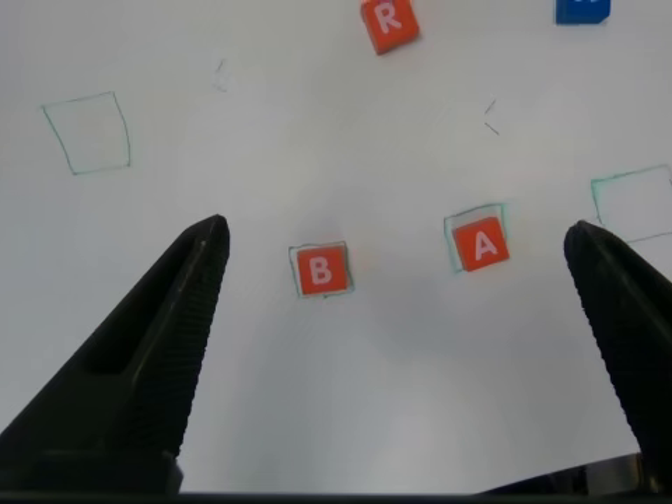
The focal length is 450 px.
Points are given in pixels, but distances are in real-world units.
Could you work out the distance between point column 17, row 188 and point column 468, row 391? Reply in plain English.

~35 cm

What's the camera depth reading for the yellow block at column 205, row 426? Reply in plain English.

I don't see any yellow block in this image.

